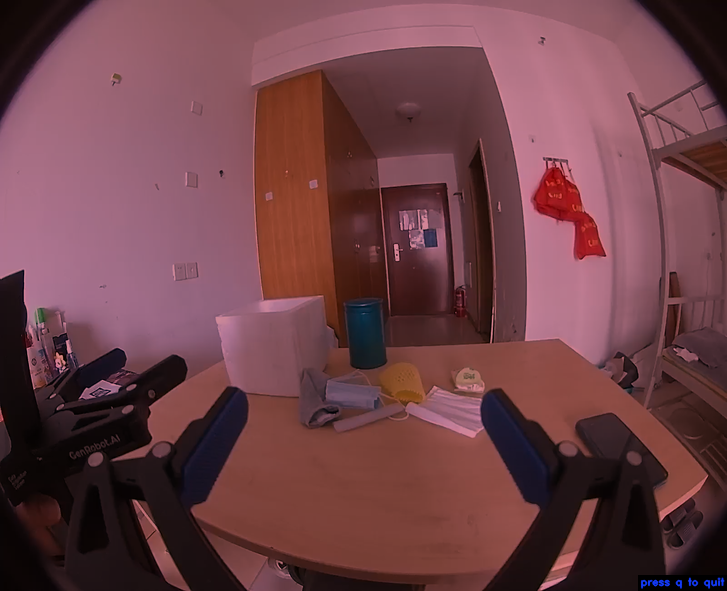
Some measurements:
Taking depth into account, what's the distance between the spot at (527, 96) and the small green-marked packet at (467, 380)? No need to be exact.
About 200 cm, straight-line.
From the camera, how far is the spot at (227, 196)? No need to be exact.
The spot at (227, 196) sits about 158 cm away.
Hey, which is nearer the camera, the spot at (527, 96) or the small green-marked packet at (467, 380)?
The small green-marked packet at (467, 380) is nearer the lens.
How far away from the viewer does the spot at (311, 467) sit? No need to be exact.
I'd estimate 30 cm.
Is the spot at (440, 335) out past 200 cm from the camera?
Yes
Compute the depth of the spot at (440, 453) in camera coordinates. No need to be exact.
Estimated at 30 cm.
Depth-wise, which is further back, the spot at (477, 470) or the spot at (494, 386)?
I'd go with the spot at (494, 386).
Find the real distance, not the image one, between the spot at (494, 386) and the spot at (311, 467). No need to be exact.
Roughly 34 cm in a straight line.
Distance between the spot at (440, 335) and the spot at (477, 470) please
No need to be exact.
About 307 cm apart.
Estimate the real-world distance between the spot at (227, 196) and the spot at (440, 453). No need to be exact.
Roughly 187 cm in a straight line.
